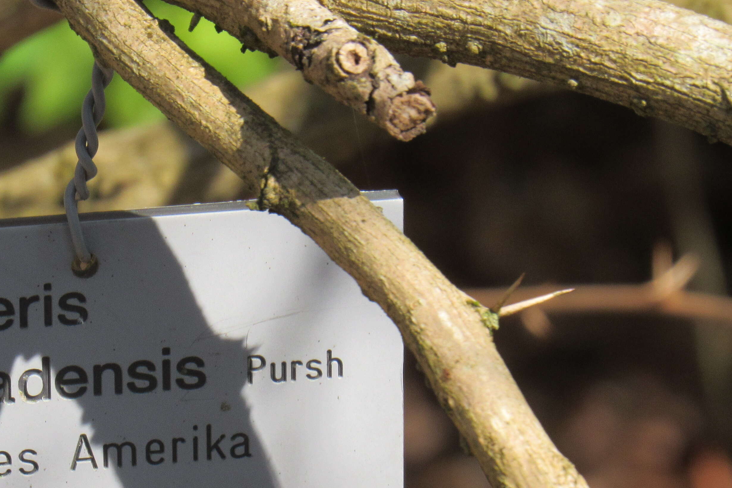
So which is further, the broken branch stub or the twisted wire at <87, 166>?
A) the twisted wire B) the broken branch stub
A)
